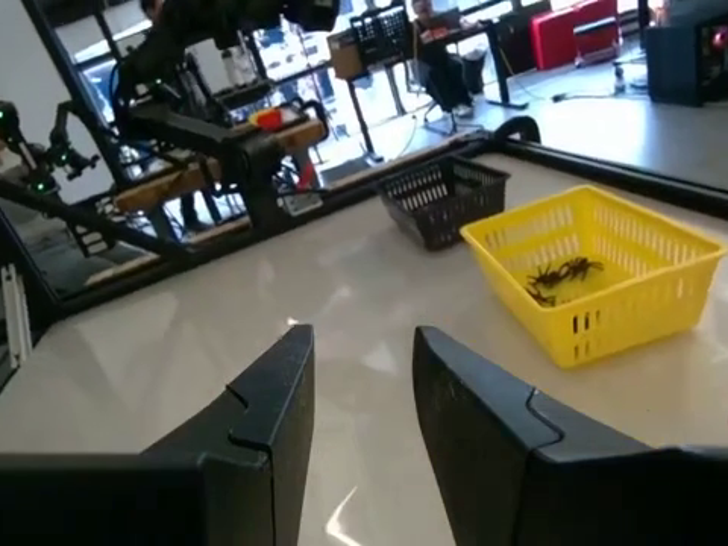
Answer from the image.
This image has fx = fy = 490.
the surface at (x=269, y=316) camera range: 541 mm
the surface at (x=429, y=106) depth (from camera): 4089 mm
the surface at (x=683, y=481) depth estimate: 41 mm
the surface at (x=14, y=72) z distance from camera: 3280 mm
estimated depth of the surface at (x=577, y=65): 4263 mm
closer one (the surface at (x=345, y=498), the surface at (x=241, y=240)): the surface at (x=345, y=498)
